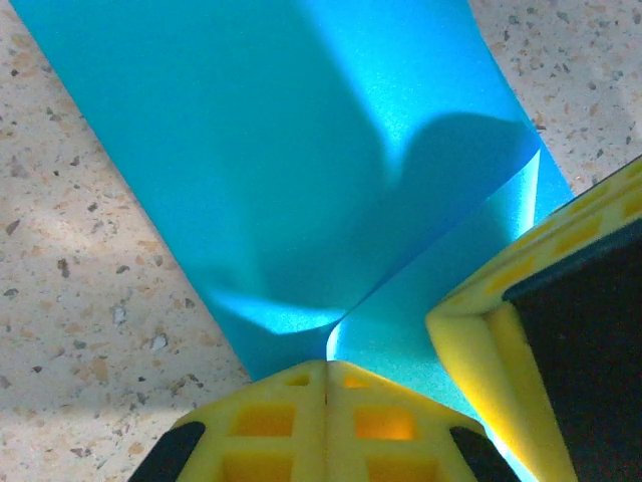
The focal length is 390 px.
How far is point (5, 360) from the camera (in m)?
0.086
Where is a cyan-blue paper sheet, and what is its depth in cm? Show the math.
Location: (331, 158)
Edges: (172, 249), (486, 48)
Apparent span = √((486 - 172)² + (249 - 48)²) = 373 px
Real span ≈ 9.6 cm
Distance = focal length · real span / apparent span = 390 · 9.6 / 373 = 10.0 cm
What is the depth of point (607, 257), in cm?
4.4
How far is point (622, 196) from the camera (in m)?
0.060
